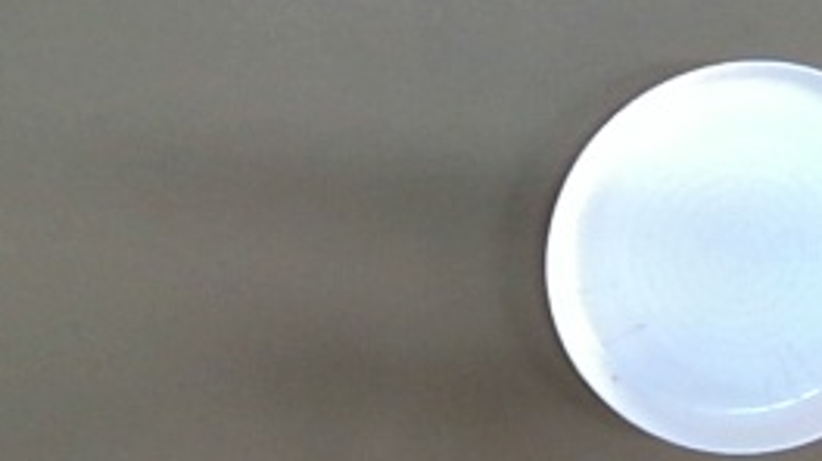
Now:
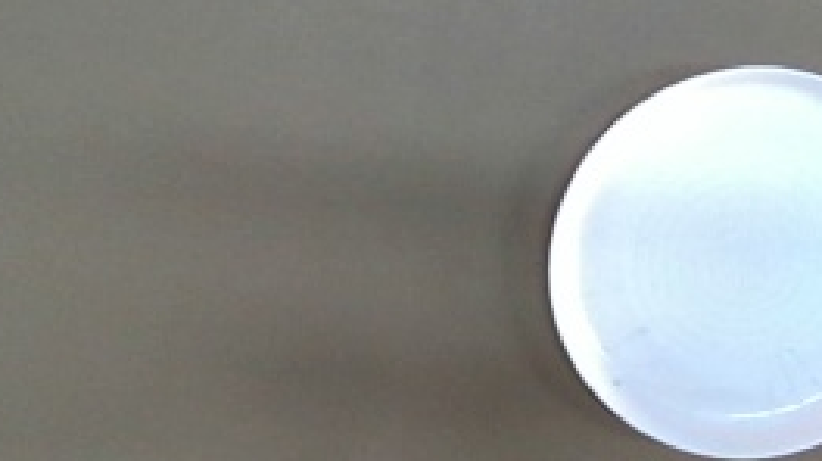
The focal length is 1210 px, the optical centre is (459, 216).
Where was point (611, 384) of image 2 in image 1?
[609, 380]
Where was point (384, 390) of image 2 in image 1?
[382, 386]
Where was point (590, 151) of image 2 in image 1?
[587, 146]
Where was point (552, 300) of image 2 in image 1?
[550, 296]
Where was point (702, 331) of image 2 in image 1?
[699, 326]
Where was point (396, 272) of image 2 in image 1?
[394, 268]
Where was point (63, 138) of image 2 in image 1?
[60, 135]
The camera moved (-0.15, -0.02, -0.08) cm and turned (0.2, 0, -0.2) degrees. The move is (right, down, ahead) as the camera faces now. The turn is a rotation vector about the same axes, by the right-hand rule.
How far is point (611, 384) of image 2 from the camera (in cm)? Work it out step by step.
Same point in image 1: (609, 380)
Lens distortion: small
Corrected for the turn = (609, 380) rotated by (-0.2, 0, 0.2) degrees = (608, 385)
Shift in x = 608 - 611 = -3 px, too small to triangulate
Depth ~ 57.4 cm
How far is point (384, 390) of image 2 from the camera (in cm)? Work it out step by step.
Same point in image 1: (382, 386)
Lens distortion: small
Corrected for the turn = (382, 386) rotated by (-0.2, 0, 0.2) degrees = (381, 390)
Shift in x = 381 - 384 = -3 px, too small to triangulate
Depth ~ 58.6 cm
